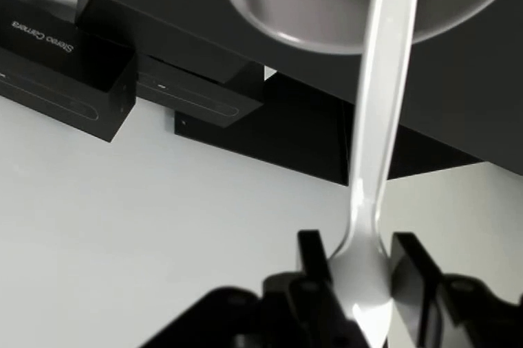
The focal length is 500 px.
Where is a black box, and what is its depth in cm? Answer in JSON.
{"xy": [29, 57], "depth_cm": 57.4}
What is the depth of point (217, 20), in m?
0.358
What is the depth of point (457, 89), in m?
0.460
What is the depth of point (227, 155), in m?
0.895
